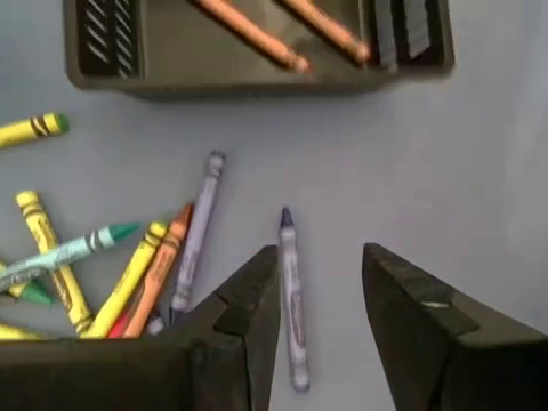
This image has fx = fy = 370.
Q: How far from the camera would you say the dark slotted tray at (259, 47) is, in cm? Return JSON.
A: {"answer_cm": 19.9}
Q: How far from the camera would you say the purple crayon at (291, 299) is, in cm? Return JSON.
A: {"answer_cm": 19.2}
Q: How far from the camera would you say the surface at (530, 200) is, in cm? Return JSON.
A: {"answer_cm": 21.2}
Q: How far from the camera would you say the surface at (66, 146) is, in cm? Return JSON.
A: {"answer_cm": 18.8}
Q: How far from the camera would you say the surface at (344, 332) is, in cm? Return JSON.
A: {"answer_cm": 19.5}
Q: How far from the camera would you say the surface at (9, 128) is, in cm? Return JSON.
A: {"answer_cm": 17.9}
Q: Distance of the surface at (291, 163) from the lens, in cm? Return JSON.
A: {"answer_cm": 19.9}
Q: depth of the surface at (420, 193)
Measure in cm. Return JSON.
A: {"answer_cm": 20.6}
